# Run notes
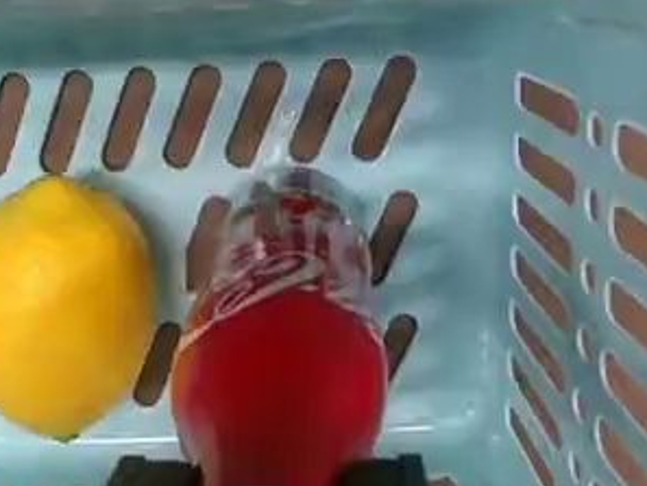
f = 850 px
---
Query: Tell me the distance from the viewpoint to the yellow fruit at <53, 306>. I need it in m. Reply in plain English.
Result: The image puts the yellow fruit at <53, 306> at a depth of 0.254 metres.
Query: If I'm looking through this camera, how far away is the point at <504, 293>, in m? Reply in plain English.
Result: The range from the camera to the point at <504, 293> is 0.300 metres.
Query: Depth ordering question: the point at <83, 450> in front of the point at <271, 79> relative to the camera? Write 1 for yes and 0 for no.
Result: 0
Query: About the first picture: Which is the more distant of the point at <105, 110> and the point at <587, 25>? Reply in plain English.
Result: As for the point at <105, 110> and the point at <587, 25>, the farther away is the point at <105, 110>.
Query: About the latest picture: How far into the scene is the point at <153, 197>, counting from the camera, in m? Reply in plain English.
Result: The z-distance from the camera to the point at <153, 197> is 0.298 metres.
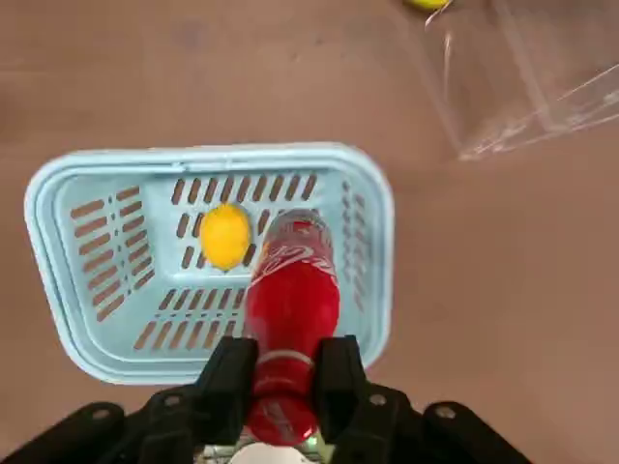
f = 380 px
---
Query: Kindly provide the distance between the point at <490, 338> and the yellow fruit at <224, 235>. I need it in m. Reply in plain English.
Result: As the crow flies, the point at <490, 338> to the yellow fruit at <224, 235> is 0.429 metres.
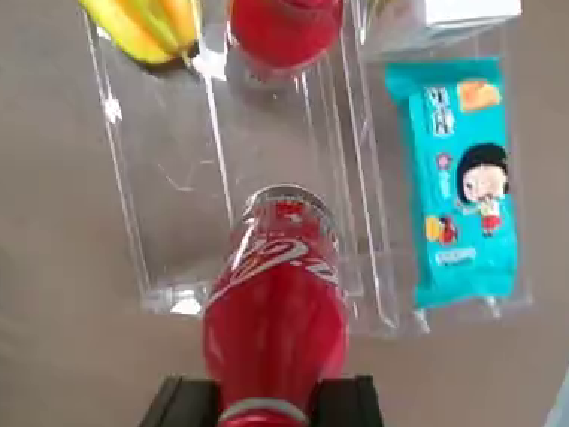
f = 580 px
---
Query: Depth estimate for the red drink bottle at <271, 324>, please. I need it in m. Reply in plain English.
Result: Measured from the camera, the red drink bottle at <271, 324> is 0.148 metres away.
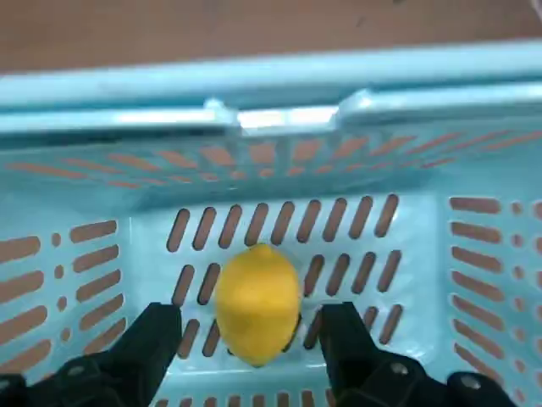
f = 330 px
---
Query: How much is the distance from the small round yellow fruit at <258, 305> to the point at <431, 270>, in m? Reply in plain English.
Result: The point at <431, 270> lies at a distance from the small round yellow fruit at <258, 305> of about 0.153 metres.
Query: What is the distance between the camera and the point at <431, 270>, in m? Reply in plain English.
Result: In this image, the depth of the point at <431, 270> is roughly 0.275 metres.
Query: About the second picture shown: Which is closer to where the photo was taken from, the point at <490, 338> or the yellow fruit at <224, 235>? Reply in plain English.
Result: Checking the point at <490, 338> against the yellow fruit at <224, 235>, the one with less depth is the yellow fruit at <224, 235>.
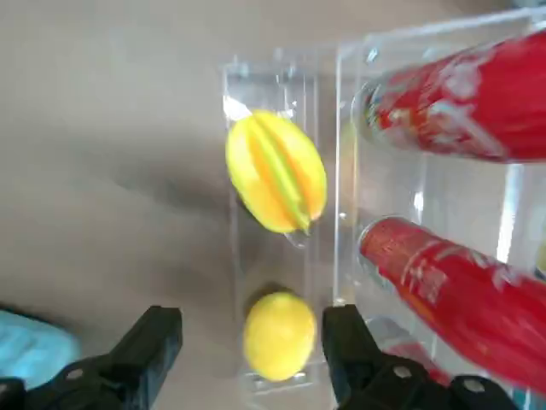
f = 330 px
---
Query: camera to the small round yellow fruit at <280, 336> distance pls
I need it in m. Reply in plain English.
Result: From the lens, the small round yellow fruit at <280, 336> is about 0.286 metres away.
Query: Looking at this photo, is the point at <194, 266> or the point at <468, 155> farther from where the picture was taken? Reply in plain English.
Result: Between the point at <194, 266> and the point at <468, 155>, the object deeper in the scene is the point at <194, 266>.
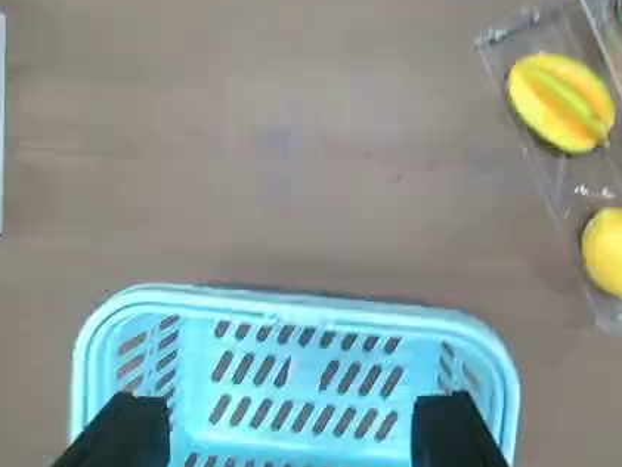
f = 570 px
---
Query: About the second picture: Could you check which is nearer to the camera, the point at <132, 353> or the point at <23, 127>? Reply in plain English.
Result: Of the point at <132, 353> and the point at <23, 127>, nearest the camera position is the point at <132, 353>.
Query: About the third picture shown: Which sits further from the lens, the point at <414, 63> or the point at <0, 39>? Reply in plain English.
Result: Checking the point at <0, 39> against the point at <414, 63>, the farther from the camera turns out to be the point at <0, 39>.
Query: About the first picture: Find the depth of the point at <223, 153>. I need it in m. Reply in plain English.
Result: The distance from the camera to the point at <223, 153> is 0.292 metres.
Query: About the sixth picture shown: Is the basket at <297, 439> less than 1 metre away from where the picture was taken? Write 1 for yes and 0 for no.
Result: 1
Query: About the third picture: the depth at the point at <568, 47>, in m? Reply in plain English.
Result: The camera sees the point at <568, 47> at a depth of 0.467 metres.
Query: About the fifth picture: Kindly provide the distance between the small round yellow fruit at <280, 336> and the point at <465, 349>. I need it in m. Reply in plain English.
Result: The actual distance between the small round yellow fruit at <280, 336> and the point at <465, 349> is close to 0.161 metres.
